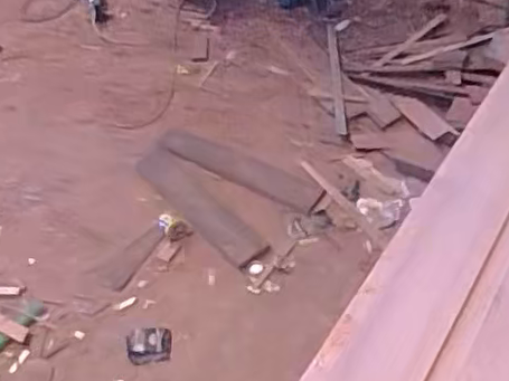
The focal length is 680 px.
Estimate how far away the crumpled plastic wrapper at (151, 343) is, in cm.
164.4
